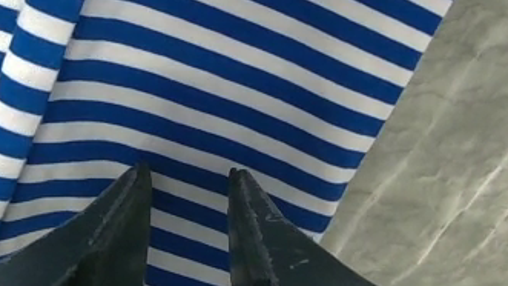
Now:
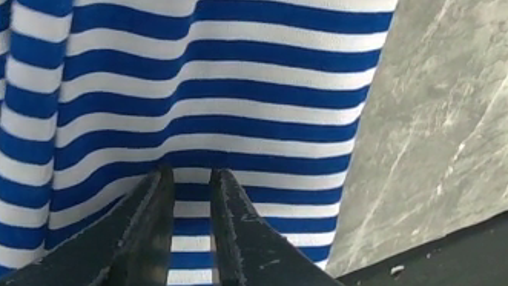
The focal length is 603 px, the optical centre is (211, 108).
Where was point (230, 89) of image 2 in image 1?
hidden
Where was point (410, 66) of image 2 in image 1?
[448, 280]
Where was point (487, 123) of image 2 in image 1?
out of view
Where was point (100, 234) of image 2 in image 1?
on the gripper
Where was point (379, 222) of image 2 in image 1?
out of view
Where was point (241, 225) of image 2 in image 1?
on the gripper
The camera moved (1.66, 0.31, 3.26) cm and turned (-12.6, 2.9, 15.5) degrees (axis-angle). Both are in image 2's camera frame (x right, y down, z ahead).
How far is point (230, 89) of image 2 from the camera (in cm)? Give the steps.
Match in image 1: hidden, so can't triangulate
Depth by eye ≈ 14.0 cm
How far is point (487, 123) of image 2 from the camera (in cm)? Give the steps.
Match in image 1: out of view, so can't triangulate
Depth by eye ≈ 19.2 cm
